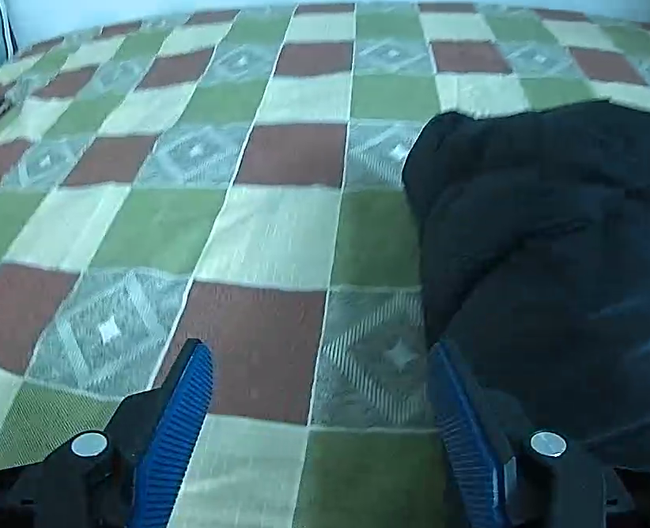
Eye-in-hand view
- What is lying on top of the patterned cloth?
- A dark piece of fabric
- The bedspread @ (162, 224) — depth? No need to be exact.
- Roughly 38 cm.
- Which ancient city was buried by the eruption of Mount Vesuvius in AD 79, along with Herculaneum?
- Pompeii
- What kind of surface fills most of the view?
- It is a fabric covering with a checkered pattern of green, brown, cream and grey-green squares.
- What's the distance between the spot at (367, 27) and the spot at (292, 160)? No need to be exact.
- Roughly 33 cm.
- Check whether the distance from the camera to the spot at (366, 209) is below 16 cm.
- No.
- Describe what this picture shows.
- A gripper with two blue ridged fingers reaches over a checkered cloth, with a bunched dark piece of fabric on the right.
